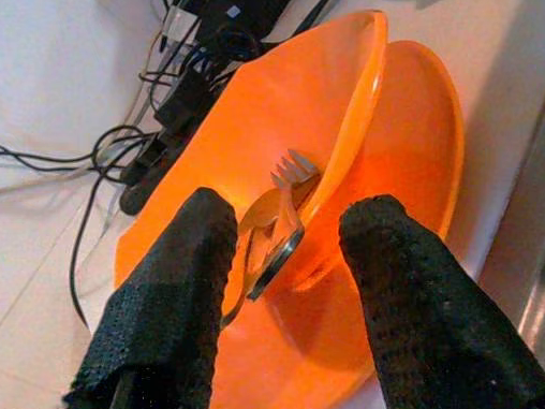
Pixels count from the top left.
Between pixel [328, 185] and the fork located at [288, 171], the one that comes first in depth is pixel [328, 185].
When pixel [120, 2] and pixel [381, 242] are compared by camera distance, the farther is pixel [120, 2].
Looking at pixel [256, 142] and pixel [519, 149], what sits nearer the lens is pixel [519, 149].
